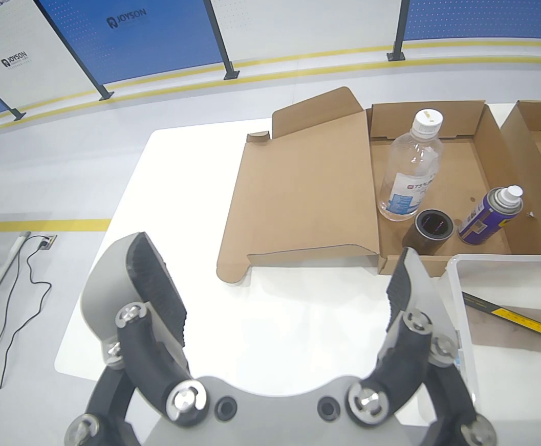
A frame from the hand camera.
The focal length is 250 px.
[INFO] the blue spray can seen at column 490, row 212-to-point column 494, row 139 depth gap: 4.0 inches
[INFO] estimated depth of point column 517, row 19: 65.1 inches
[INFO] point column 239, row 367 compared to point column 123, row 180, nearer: point column 239, row 367
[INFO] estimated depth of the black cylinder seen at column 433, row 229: 13.4 inches
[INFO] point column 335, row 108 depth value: 19.2 inches
